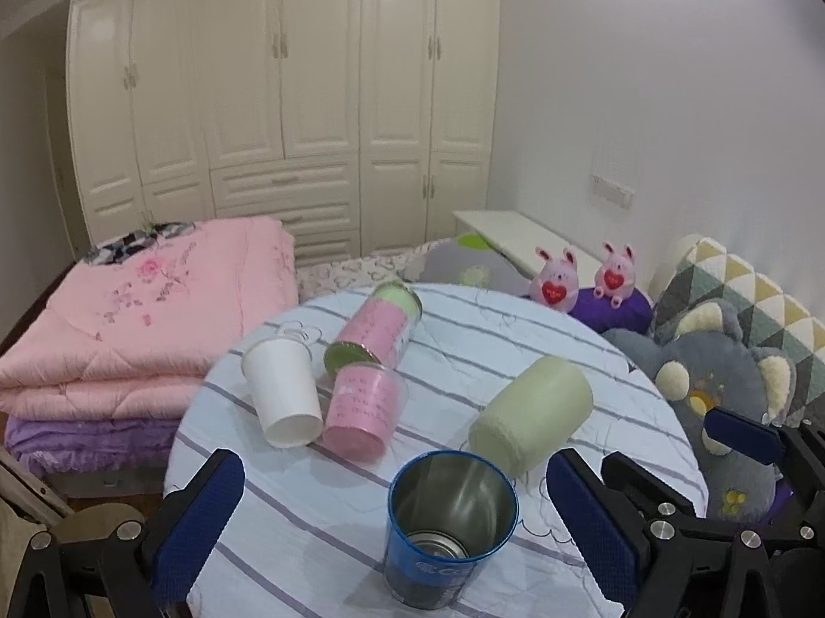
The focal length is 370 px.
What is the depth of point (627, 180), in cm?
107.4
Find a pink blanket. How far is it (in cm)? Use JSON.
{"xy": [124, 340], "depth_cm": 68.3}
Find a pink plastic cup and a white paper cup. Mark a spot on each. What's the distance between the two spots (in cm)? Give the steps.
Pink plastic cup: at (369, 396), depth ≈ 30.1 cm
White paper cup: at (276, 367), depth ≈ 31.5 cm
Difference in the image plane ≈ 8.7 cm
Depth difference = 31.5 − 30.1 = 1.4 cm
Distance = √(difference in the image plane² + depth difference²) = √(8.7² + 1.4²) = 8.8 cm
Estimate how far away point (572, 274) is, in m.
0.724
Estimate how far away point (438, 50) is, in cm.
147.5
